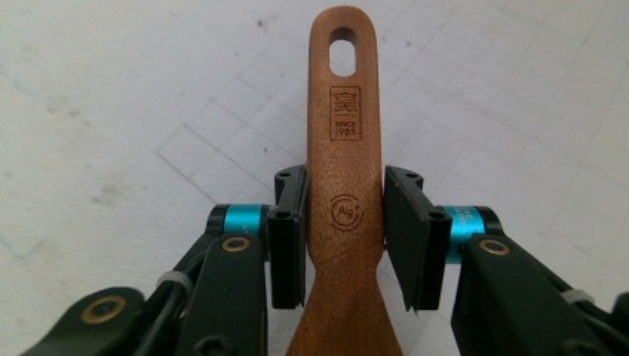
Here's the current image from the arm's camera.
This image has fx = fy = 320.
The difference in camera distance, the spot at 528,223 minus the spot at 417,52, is -43 millimeters.
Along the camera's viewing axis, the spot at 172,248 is 140 millimeters out.
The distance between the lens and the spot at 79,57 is 191 millimeters.
